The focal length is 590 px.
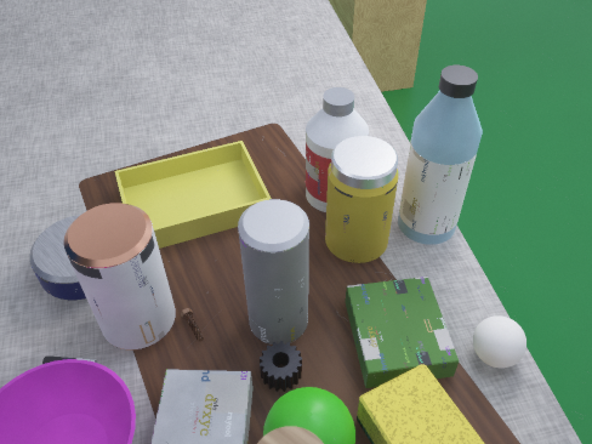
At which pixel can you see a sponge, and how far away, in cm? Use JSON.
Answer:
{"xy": [426, 440], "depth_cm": 41.9}

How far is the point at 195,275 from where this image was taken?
569 mm

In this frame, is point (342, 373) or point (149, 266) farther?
point (342, 373)

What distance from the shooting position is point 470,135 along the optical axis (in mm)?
502

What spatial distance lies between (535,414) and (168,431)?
0.289 m

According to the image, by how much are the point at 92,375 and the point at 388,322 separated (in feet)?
0.802

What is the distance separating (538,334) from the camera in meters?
1.416

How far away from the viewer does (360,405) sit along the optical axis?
1.462 feet

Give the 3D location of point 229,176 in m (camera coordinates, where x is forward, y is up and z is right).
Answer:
(0.661, 0.051, -0.075)

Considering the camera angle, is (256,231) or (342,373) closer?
(256,231)

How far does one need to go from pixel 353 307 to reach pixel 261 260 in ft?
0.396

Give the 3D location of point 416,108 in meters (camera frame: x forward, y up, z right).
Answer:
(2.041, 0.396, 0.422)

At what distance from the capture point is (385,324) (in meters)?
0.499

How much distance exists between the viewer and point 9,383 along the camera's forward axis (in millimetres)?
451

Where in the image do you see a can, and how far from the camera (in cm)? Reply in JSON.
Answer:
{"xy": [121, 274], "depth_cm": 43.7}

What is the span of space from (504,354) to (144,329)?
0.295m

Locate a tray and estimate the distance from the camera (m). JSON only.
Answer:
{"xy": [194, 192], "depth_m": 0.644}

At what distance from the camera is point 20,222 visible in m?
0.620

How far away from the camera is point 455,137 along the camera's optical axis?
49.9 centimetres
